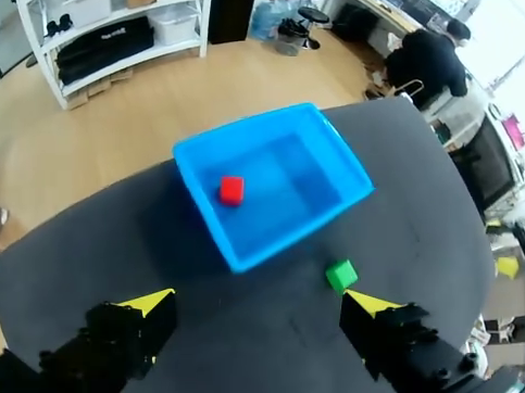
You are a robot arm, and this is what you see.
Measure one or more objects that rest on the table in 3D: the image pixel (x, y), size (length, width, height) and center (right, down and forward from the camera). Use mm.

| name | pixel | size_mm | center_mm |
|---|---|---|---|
| green cube | [341, 275] | [40, 33, 29] | [110, 112, 298] |

